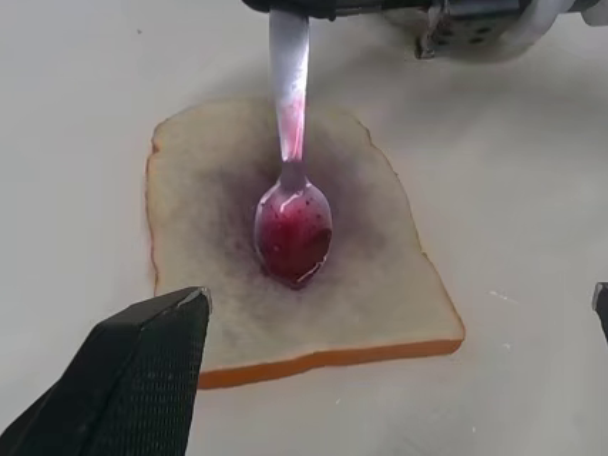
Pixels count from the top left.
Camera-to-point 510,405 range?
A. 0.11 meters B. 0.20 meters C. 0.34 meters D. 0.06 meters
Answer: B. 0.20 meters
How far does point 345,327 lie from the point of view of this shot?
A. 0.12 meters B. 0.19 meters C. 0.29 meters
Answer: B. 0.19 meters
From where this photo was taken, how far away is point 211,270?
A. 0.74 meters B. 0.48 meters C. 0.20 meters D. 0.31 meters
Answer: C. 0.20 meters
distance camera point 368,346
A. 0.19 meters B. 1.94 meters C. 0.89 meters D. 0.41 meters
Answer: A. 0.19 meters
